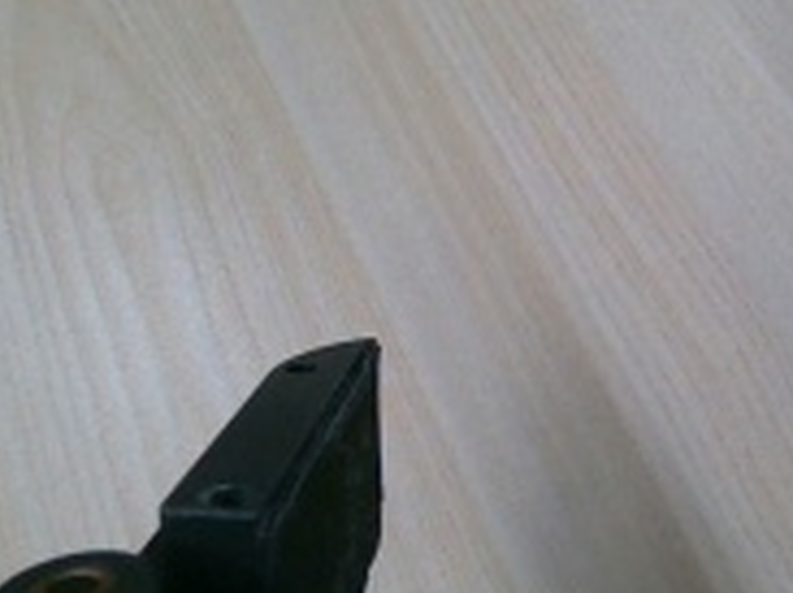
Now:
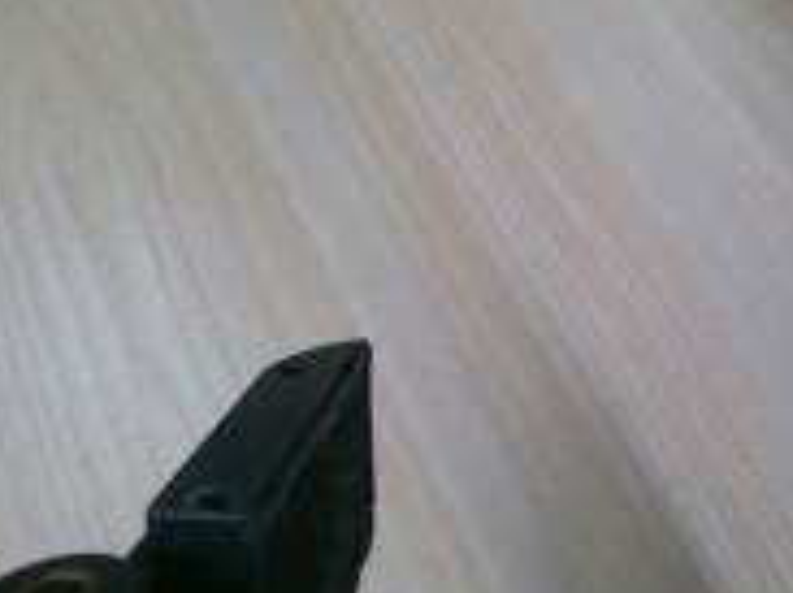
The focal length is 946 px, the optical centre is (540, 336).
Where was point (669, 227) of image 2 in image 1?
[741, 258]
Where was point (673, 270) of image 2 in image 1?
[745, 306]
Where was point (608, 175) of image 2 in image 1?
[677, 200]
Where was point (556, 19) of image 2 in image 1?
[623, 29]
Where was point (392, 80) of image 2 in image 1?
[447, 91]
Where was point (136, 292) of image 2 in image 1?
[175, 311]
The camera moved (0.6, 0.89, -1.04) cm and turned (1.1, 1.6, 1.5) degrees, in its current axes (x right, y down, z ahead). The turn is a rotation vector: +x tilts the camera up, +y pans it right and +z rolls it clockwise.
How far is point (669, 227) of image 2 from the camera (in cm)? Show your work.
Same point in image 1: (741, 258)
Lens distortion: small
Without the rotation = (741, 258) rotated by (-1.1, -1.6, -1.5) degrees = (711, 272)
Disparity in y = 272 - 227 = 45 px
Pixels from centre = 272 - 336 = -64 px
Depth = (focal length * move down - pixels from centre * move ahead) / disparity = (946 * 0.89 - (-64) * (-1.04)) / 45 = (841.94 - 66.56) / 45 = 775.38 / 45 = 17.2 cm
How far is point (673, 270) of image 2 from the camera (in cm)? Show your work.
Same point in image 1: (745, 306)
Lens distortion: small
Without the rotation = (745, 306) rotated by (-1.1, -1.6, -1.5) degrees = (717, 319)
Disparity in y = 319 - 270 = 49 px
Pixels from centre = 319 - 336 = -17 px
Depth = (focal length * move down - pixels from centre * move ahead) / disparity = (946 * 0.89 - (-17) * (-1.04)) / 49 = (841.94 - 17.68) / 49 = 824.26 / 49 = 16.8 cm
